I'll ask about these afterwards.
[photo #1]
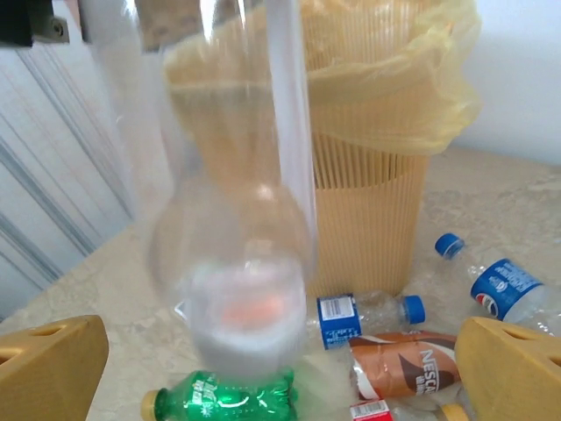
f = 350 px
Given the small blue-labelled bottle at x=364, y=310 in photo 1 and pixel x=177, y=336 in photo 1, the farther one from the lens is pixel x=177, y=336 in photo 1.
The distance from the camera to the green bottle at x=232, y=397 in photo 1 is 326 mm.
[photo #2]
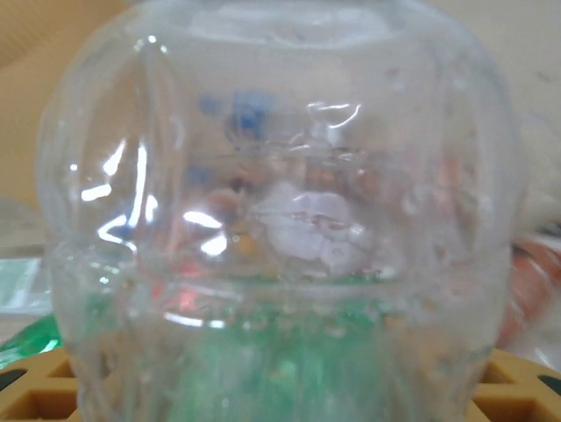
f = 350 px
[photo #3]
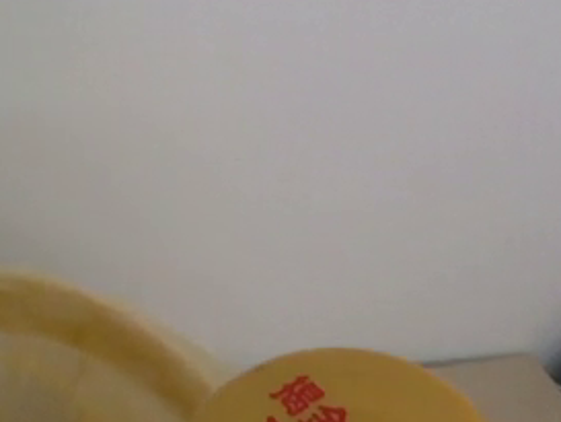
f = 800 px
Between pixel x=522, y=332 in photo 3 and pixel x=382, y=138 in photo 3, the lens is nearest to pixel x=382, y=138 in photo 3.
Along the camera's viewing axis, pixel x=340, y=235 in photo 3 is 637 mm out.
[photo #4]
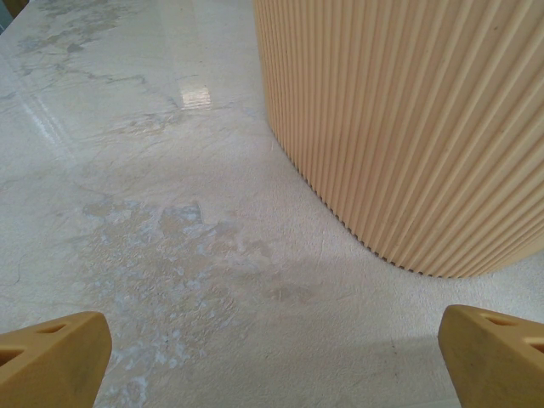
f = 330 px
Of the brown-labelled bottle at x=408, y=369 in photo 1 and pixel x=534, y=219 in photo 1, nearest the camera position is the brown-labelled bottle at x=408, y=369 in photo 1.
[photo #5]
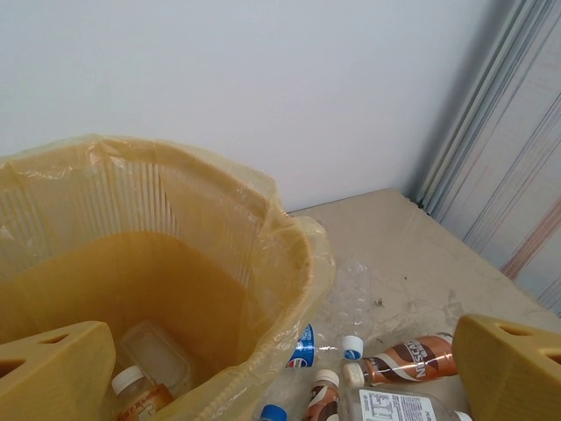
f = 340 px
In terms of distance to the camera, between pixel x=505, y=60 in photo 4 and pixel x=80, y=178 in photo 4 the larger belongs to pixel x=80, y=178 in photo 4.
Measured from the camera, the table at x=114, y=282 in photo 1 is 563 mm away.
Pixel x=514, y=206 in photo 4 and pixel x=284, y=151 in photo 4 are 139 mm apart.
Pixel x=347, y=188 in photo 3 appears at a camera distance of 603 mm.
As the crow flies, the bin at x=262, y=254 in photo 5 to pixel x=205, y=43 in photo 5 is 348 mm.
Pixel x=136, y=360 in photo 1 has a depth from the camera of 444 mm.
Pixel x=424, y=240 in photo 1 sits 483 mm from the camera.
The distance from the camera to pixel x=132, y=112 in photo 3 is 482 mm.
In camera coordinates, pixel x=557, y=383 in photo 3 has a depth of 954 mm.
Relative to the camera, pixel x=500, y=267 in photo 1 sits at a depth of 359 mm.
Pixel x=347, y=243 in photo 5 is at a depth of 708 mm.
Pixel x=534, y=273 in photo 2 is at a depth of 226 mm.
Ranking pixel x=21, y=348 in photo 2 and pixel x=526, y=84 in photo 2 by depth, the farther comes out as pixel x=526, y=84 in photo 2.
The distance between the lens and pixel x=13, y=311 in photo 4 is 164 mm.
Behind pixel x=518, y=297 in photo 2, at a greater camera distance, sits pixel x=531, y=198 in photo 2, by 77 mm.
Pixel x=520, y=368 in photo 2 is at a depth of 64 mm.
